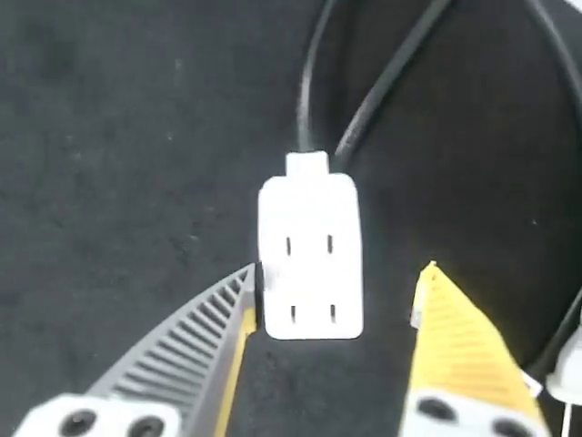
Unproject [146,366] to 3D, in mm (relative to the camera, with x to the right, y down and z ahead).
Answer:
(-27, 31, 85)

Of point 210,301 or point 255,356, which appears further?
point 255,356

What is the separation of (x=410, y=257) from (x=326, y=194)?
0.143 ft

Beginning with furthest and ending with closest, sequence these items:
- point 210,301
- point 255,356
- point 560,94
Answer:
1. point 255,356
2. point 560,94
3. point 210,301

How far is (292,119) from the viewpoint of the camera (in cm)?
13.6

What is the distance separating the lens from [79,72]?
0.141 meters

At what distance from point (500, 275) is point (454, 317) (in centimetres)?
4.7

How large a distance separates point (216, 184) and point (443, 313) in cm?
8.1

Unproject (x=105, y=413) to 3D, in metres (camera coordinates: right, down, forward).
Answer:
(-0.030, 0.034, 0.071)

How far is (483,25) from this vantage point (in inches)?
4.99

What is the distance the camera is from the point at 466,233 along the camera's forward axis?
0.447 feet

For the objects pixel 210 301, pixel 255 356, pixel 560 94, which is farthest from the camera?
pixel 255 356

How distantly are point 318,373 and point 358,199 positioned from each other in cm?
6.4

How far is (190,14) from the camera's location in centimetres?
13.4

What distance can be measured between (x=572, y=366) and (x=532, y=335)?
0.55 inches

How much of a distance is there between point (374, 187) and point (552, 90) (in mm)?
61

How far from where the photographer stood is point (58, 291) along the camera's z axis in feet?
0.502

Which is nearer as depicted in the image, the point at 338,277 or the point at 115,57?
the point at 338,277

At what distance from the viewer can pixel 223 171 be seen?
0.141 metres

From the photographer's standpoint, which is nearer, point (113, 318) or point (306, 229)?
point (306, 229)

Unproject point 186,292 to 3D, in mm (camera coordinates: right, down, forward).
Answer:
(-34, 29, 148)

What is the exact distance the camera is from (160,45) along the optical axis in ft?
0.449

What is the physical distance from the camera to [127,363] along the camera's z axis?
0.278 ft
